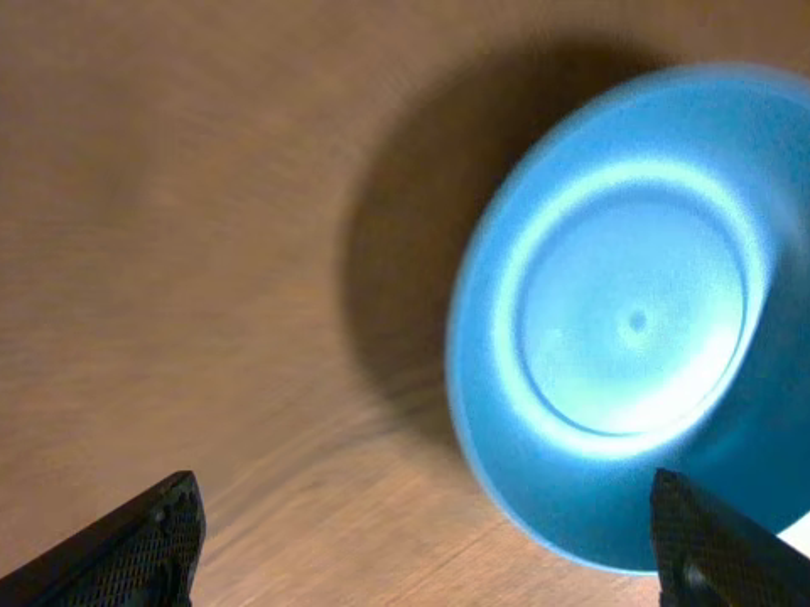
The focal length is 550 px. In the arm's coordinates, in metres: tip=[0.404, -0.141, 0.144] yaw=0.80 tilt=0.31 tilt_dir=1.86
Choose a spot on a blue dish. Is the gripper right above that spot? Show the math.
Blue dish: pixel (687, 294)
Going straight down, the gripper lands at: (363, 330)
Offset right in the picture ~ 0.151 m
Offset up in the picture ~ 0.015 m
Picture right, in the arm's axes = (cos(yaw), sin(yaw)) = (cos(0.80), sin(0.80)) = (0.697, 0.717)
Picture up, in the arm's axes = (-sin(yaw), cos(yaw)) = (-0.717, 0.697)
Move = offset right * picture right + offset up * picture up = 0.151 * (0.697, 0.717) + 0.015 * (-0.717, 0.697) = (0.094, 0.119) m
Target = tip + move = (0.404, -0.141) + (0.094, 0.119) = (0.498, -0.022) m
Distance to move = sqrt(0.094**2 + 0.119**2) = 0.152 m
Lined up (within 0.02 m)? 0.152 >= 0.02, so no
